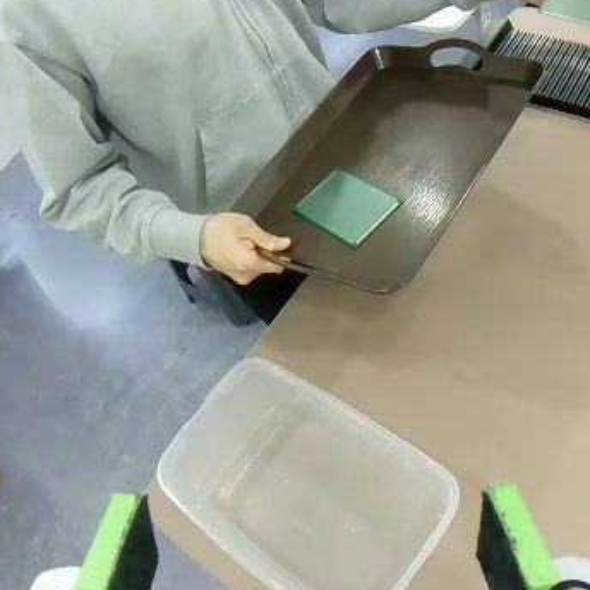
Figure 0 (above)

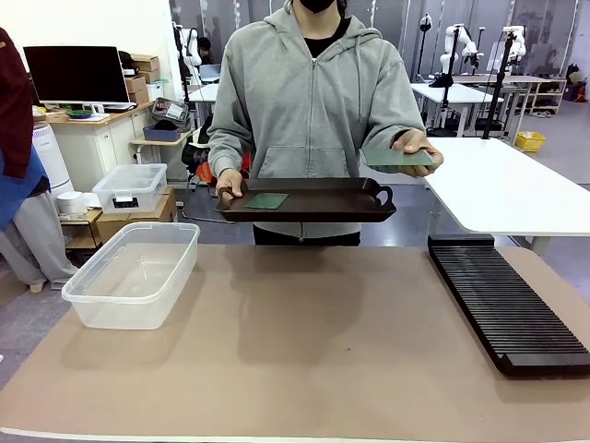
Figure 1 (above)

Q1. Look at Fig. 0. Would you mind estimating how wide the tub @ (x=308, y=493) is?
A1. 21.6 cm

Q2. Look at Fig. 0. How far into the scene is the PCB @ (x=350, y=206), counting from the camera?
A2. 75.9 cm

